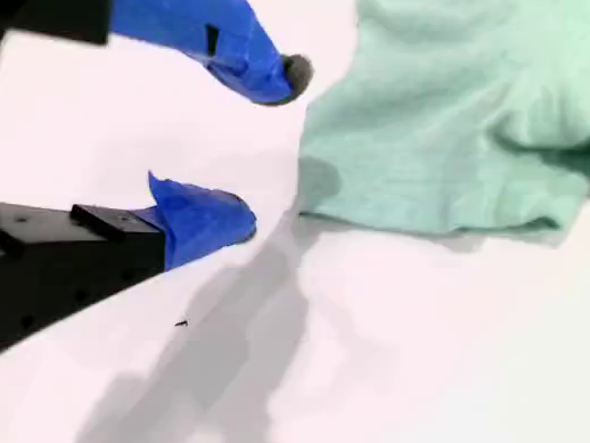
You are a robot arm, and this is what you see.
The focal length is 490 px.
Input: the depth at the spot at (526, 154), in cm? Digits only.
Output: 14.6
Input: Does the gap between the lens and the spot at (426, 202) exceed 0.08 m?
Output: Yes.
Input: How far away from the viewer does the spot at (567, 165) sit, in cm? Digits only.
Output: 13.8
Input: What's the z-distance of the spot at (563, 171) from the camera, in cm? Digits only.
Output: 13.8
